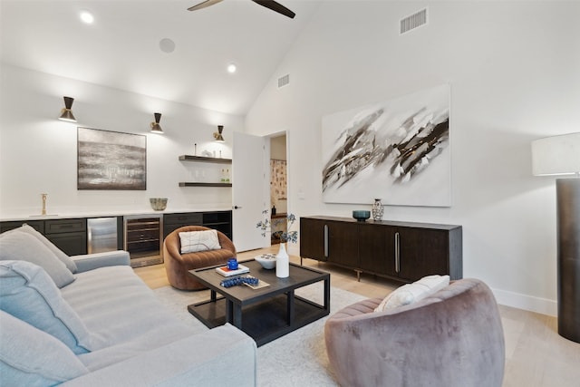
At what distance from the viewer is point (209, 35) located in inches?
179

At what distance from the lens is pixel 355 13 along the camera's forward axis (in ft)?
13.9

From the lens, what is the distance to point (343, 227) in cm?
388

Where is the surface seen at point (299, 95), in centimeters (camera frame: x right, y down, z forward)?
(17, -178, 514)

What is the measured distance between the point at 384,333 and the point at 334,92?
12.8 ft

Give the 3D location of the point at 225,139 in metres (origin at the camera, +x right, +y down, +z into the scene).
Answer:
(-1.42, -1.19, 6.20)

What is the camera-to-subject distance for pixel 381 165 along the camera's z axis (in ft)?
12.8

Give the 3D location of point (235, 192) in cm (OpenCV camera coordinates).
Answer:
(-105, -2, 541)

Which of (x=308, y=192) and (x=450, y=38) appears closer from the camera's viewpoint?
(x=450, y=38)

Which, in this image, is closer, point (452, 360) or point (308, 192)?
point (452, 360)

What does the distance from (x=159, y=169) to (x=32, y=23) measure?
2.54m

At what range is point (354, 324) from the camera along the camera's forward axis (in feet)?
5.05

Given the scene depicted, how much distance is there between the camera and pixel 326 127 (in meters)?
4.61

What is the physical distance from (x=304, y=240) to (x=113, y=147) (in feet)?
11.6

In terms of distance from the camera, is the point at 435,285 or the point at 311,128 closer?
the point at 435,285

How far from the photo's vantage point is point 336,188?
4473 millimetres

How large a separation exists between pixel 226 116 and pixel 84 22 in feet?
9.41

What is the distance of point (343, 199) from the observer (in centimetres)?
439

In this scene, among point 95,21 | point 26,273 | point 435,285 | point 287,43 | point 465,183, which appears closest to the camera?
point 26,273

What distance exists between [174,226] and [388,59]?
13.8 ft

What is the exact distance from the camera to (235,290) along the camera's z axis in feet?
7.21

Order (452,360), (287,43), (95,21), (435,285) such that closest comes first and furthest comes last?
(452,360)
(435,285)
(95,21)
(287,43)

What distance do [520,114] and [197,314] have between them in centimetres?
371
